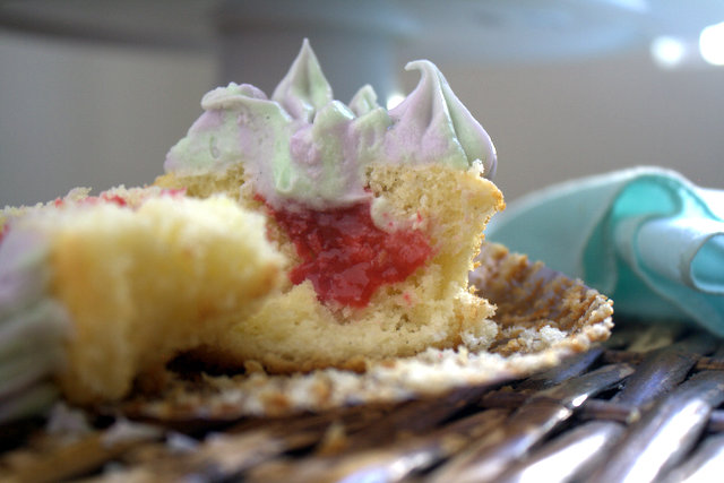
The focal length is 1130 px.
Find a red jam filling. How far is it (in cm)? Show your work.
Position in the image: (350, 252)
Edge pixels: (274, 218), (421, 265)
Size in pixels = sqrt((421 - 274)^2 + (265 - 218)^2) = 154 px
Real size: about 3.0 cm
Distance = focal length * real size / size in pixels = 1130 * 3.0 / 154 = 22.0 cm
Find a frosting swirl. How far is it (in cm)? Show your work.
Position in the image: (327, 136)
Edge pixels: (169, 152), (483, 129)
Size in pixels = sqrt((483 - 169)^2 + (152 - 129)^2) = 315 px
Real size: about 6.1 cm
Distance = focal length * real size / size in pixels = 1130 * 6.1 / 315 = 21.9 cm
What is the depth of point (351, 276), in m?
0.218
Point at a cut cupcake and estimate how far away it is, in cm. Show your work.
Position in the image: (350, 215)
Edge pixels: (248, 86), (451, 347)
Size in pixels = sqrt((451 - 248)^2 + (347 - 86)^2) = 331 px
Real size: about 6.4 cm
Distance = focal length * real size / size in pixels = 1130 * 6.4 / 331 = 21.8 cm
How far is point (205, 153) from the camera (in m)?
0.227
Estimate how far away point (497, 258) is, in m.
0.257
